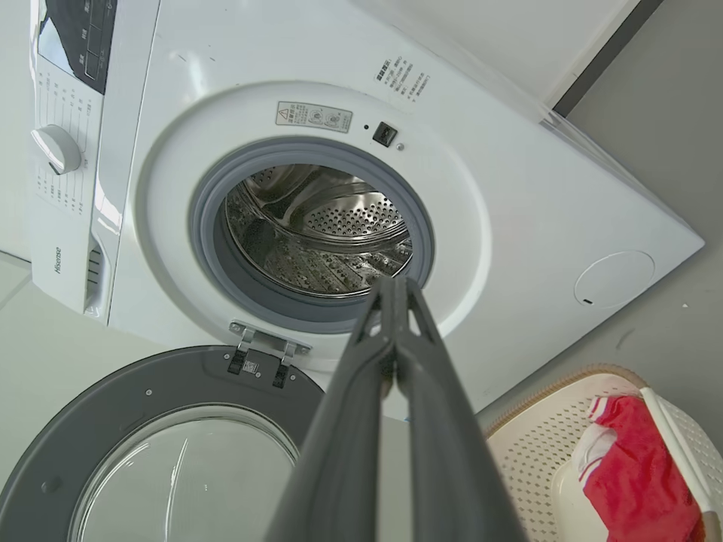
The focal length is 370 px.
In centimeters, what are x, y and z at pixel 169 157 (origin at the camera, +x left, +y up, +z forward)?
(22.6, 13.4, 45.1)

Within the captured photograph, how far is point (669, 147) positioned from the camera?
1.986 feet

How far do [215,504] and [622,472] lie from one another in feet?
1.71

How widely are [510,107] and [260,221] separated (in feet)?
2.10

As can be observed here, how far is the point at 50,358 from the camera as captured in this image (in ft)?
3.27

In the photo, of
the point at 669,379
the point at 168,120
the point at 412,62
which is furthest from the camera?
the point at 669,379

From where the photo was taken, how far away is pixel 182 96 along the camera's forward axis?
393 mm

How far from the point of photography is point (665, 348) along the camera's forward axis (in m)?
0.50

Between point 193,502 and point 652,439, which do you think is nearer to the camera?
point 652,439

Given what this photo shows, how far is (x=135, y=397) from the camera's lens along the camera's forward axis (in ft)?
1.76

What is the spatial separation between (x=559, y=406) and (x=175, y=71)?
60.9 cm

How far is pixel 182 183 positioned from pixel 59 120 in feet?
0.47

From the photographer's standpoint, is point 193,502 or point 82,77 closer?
point 82,77

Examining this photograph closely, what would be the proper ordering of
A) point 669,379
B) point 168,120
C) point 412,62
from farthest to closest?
point 669,379, point 168,120, point 412,62

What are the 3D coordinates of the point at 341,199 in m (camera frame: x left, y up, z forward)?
(0.048, 0.170, 0.891)

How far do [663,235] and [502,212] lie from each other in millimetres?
229

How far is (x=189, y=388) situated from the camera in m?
0.56

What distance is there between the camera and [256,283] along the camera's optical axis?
63.6 centimetres

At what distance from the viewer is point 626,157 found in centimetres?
68.8

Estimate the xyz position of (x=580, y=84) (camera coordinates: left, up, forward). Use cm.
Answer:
(-53.7, 46.1, 86.7)

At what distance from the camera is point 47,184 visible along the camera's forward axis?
48.4cm

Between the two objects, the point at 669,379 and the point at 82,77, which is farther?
the point at 669,379

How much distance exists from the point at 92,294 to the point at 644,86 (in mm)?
1086
